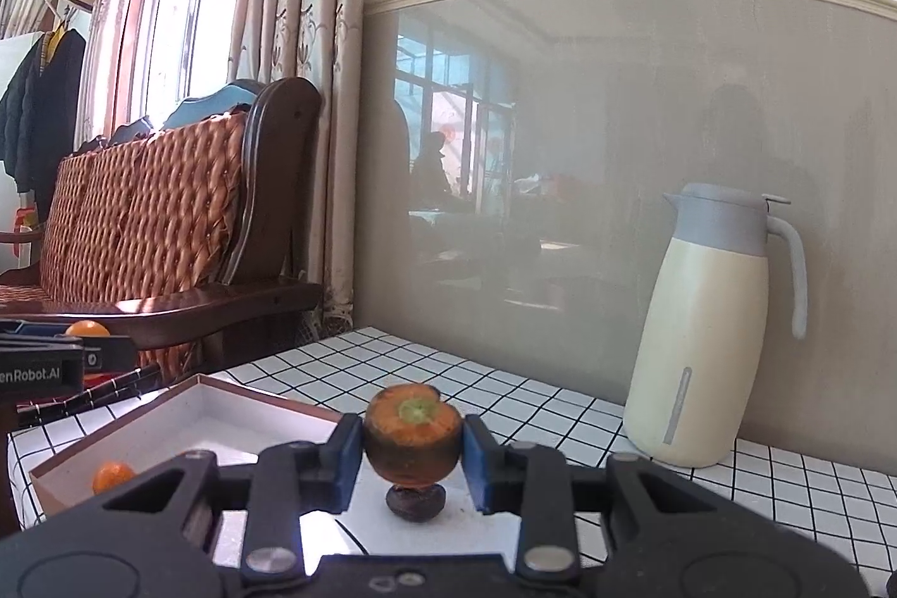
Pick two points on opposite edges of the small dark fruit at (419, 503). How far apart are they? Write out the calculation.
Real size: about 4.2 cm
Endpoints: (387, 505), (445, 503)
Size in the image = sqrt((445 - 387)^2 + (505 - 503)^2) = 58 px
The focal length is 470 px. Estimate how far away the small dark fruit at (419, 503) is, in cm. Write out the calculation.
Distance from the camera = focal length * real size / size in the image = 470 * 4.2 / 58 = 34.0 cm
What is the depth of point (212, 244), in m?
0.679
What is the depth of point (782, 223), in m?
0.328
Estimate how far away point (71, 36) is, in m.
1.570
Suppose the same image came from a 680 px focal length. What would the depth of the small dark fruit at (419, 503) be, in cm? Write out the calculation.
Distance from the camera = focal length * real size / size in the image = 680 * 4.2 / 58 = 49.2 cm
